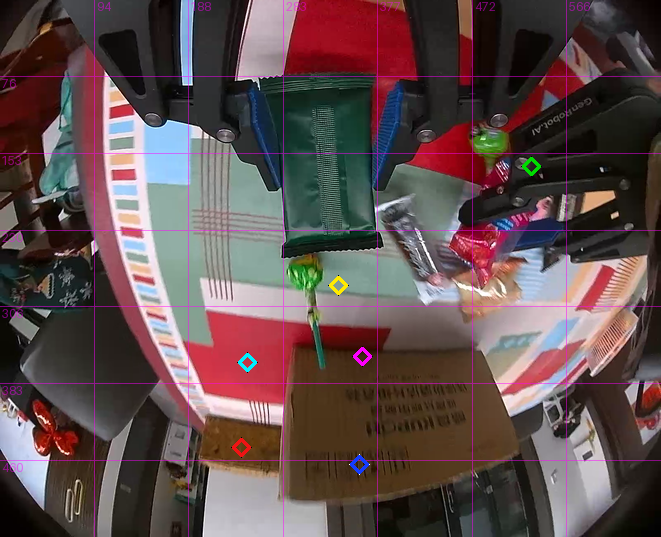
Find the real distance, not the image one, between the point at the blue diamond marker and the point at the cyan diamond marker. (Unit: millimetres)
Approximately 166 millimeters.
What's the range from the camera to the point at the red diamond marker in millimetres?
The point at the red diamond marker sits about 326 millimeters away.
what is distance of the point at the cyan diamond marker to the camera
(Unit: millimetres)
256 millimeters, roughly.
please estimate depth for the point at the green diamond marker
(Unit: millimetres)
74 millimeters or so.
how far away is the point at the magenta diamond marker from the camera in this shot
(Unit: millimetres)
Around 235 millimeters.
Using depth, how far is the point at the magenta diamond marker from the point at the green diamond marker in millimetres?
About 218 millimeters, straight-line.
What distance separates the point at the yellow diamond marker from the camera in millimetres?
Maybe 200 millimeters.
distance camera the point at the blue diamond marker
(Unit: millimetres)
Somewhere near 139 millimeters.
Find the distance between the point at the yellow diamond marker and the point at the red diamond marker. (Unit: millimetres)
371 millimeters
